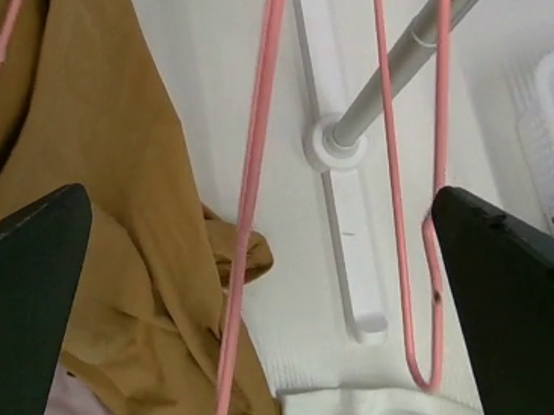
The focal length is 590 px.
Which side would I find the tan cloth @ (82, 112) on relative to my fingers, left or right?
Left.
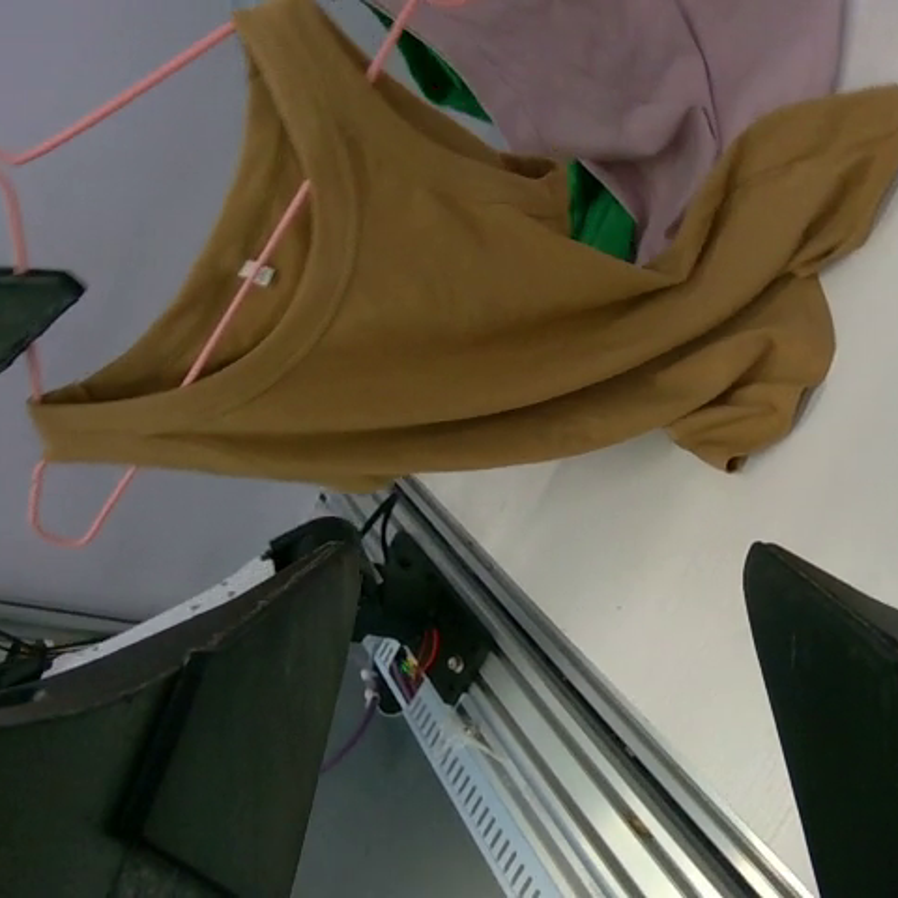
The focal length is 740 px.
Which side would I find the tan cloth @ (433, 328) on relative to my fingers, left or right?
Left.
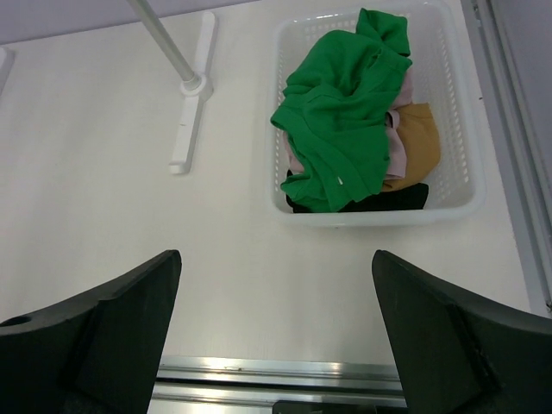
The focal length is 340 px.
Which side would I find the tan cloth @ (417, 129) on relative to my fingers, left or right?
Right.
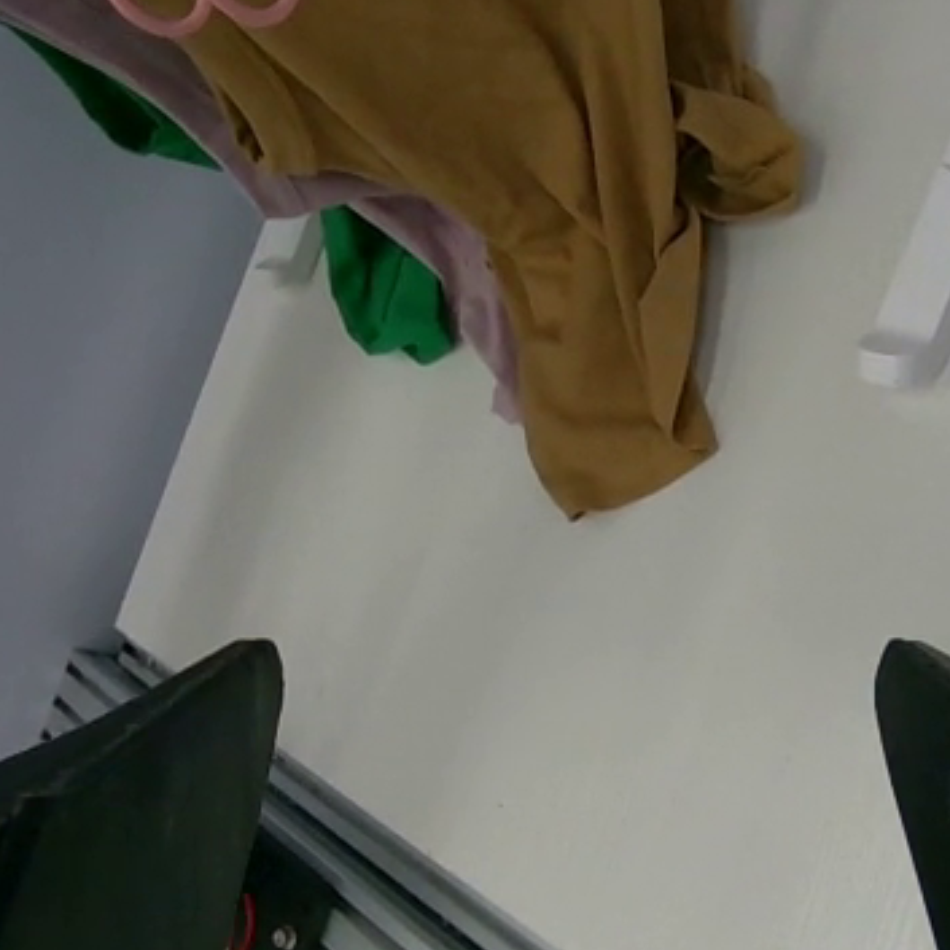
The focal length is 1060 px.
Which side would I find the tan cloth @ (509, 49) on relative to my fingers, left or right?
Left.
